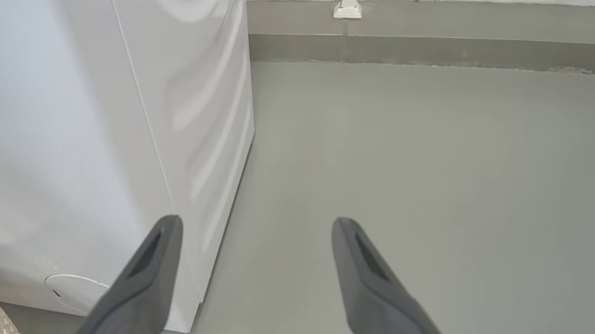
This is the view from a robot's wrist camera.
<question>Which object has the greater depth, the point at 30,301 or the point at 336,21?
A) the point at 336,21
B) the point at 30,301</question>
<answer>A</answer>
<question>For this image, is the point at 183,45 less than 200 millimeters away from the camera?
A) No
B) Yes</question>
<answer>A</answer>
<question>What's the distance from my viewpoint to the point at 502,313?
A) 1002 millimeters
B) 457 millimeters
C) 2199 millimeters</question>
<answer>B</answer>
